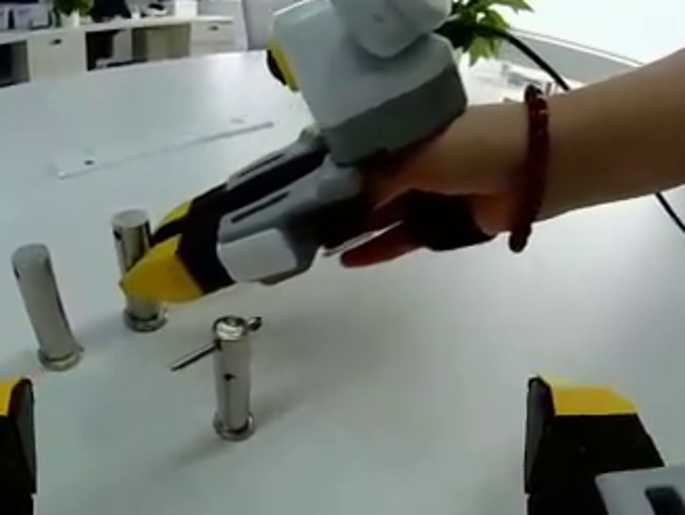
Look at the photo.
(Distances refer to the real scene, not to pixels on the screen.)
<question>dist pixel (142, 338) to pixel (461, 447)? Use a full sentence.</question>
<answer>Between pixel (142, 338) and pixel (461, 447), the distance is 171 millimeters.</answer>
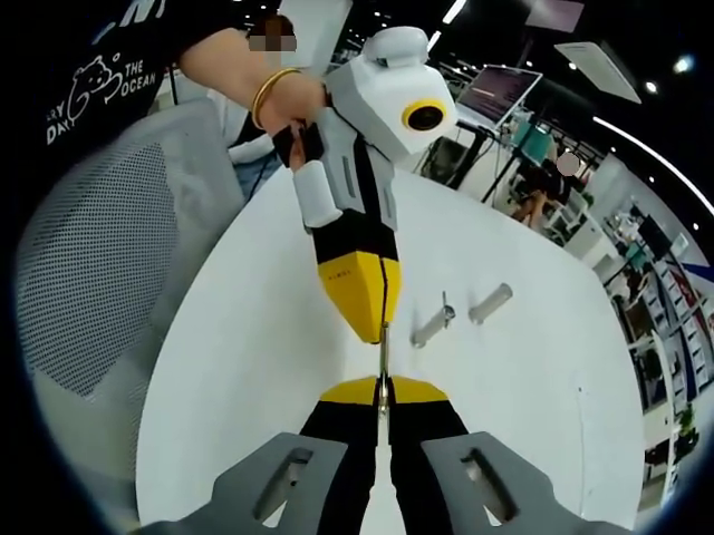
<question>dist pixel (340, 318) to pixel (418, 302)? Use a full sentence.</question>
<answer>Between pixel (340, 318) and pixel (418, 302), the distance is 97 millimeters.</answer>
